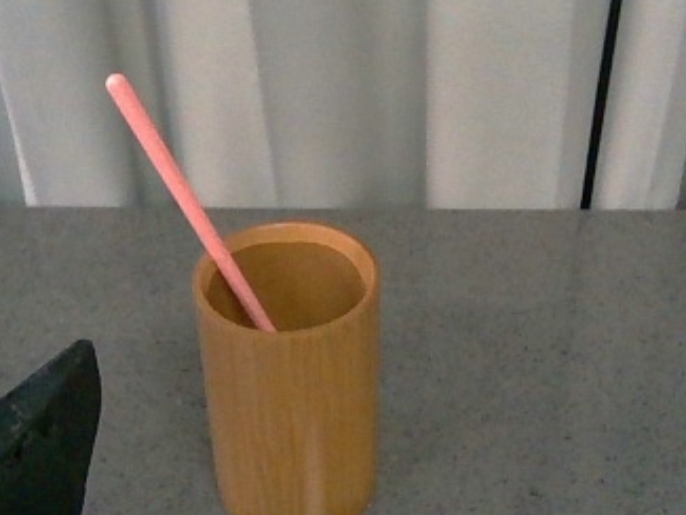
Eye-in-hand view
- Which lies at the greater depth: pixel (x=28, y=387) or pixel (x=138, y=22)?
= pixel (x=138, y=22)
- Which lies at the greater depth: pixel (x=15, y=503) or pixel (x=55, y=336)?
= pixel (x=55, y=336)
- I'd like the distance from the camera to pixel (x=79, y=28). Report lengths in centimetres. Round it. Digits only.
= 58
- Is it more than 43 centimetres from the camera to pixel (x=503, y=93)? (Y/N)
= Y
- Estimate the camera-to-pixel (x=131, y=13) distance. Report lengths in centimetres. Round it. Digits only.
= 61
